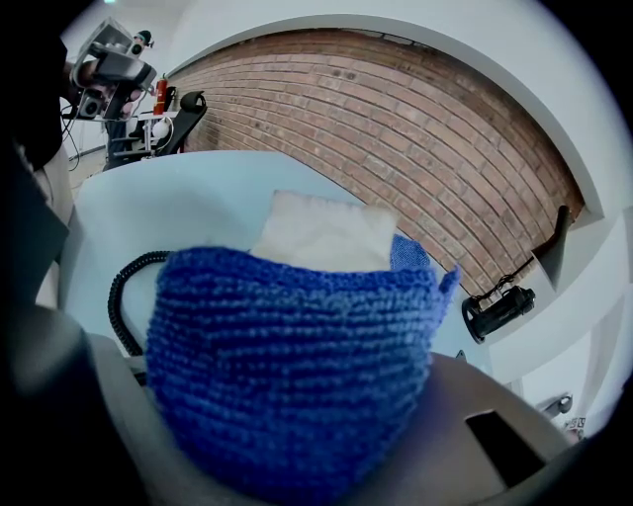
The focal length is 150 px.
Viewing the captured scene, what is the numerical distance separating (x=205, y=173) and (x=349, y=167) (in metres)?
0.515

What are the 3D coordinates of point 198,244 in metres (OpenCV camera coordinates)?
(-0.172, -0.009, 0.184)

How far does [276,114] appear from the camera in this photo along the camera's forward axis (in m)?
0.609

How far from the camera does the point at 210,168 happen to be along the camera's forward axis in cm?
33.5

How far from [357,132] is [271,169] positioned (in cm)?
36.3

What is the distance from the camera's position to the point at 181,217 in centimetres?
20.0

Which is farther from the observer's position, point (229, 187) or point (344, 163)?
point (344, 163)

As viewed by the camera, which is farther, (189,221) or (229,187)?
(229,187)

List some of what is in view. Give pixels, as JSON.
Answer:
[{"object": "cloth", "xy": [288, 376]}, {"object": "cord", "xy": [115, 297]}]

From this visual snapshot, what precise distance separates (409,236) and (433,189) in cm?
20.3

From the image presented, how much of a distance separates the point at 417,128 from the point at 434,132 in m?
0.060

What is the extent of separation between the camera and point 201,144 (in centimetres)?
109.9

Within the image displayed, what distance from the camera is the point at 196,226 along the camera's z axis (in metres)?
0.202

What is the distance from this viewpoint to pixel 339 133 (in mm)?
518

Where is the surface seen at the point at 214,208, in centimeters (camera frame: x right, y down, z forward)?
(-19.6, -8.2, 24.6)

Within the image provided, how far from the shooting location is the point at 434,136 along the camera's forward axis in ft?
1.156

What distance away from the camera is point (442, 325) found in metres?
0.274

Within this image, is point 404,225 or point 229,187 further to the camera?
point 404,225
